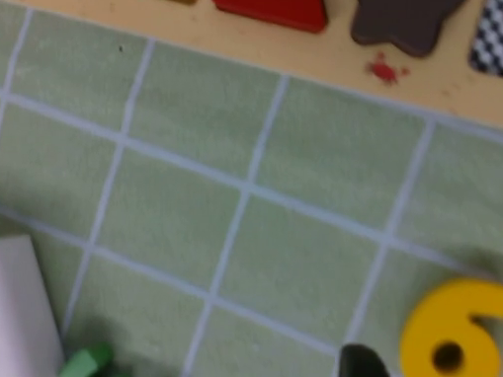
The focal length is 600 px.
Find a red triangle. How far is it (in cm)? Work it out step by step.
Position in the image: (287, 2)
Endpoints: (216, 5), (323, 5)
Size in pixels = 323 - 216 = 107 px
True size ≈ 3.6 cm
Distance = focal length × true size / size in pixels = 600 × 3.6 / 107 = 20.2 cm
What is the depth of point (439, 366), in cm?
19.0
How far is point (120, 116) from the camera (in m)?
0.220
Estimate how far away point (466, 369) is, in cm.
18.5
